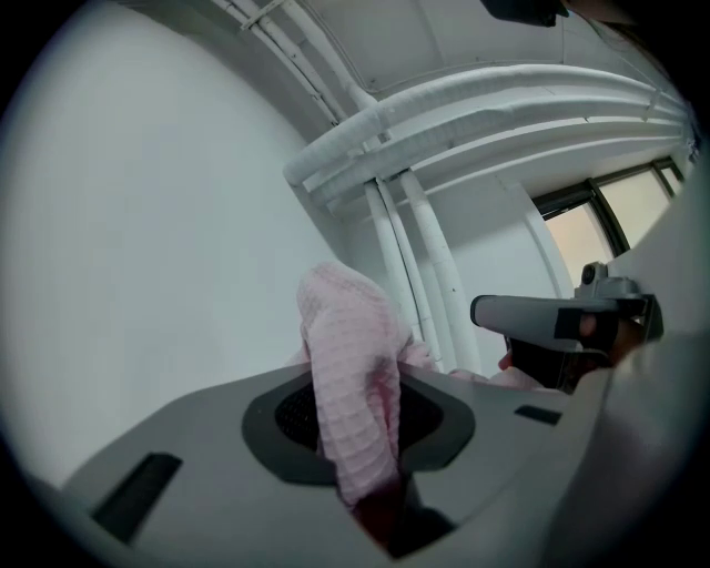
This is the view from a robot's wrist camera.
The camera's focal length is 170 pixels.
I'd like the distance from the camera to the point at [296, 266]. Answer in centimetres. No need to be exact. Looks like 60 cm.
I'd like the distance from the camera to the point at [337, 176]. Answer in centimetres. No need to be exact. Around 78 cm.
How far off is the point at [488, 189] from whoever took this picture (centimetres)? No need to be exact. 73 cm from the camera.
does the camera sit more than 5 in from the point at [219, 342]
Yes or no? Yes.
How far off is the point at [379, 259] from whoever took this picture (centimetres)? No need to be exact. 97 cm from the camera.
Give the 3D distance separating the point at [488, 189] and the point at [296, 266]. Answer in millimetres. Approximately 1087 mm.
